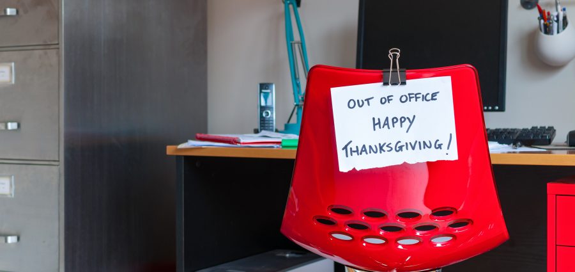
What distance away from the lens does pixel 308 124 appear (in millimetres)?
977

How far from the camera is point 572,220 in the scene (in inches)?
40.6

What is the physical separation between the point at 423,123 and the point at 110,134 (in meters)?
1.04

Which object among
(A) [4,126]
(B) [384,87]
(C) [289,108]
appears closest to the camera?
(B) [384,87]

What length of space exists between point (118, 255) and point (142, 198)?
193mm

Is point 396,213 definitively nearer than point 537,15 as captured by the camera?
Yes

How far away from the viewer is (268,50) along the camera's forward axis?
2.08m

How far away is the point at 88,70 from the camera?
1.60 meters

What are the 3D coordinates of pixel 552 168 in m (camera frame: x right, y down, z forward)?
(0.71, 0.09, 1.55)

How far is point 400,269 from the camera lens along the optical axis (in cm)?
97

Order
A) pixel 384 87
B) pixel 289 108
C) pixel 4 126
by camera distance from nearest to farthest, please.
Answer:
pixel 384 87 → pixel 4 126 → pixel 289 108

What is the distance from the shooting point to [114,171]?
168 centimetres

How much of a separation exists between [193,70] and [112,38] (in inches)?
16.6

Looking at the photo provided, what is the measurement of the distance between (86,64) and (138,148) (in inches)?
12.5

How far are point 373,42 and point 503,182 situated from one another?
0.54 metres

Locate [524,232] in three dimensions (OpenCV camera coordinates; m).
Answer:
(0.66, 0.27, 1.60)

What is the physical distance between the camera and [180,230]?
144 centimetres

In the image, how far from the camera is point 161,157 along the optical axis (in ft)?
6.19

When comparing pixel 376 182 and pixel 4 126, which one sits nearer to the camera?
pixel 376 182

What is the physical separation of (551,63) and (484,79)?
0.72 ft

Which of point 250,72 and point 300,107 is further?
point 250,72

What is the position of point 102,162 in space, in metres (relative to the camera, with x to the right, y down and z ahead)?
(-0.53, 0.08, 1.64)

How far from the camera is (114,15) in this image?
5.57ft
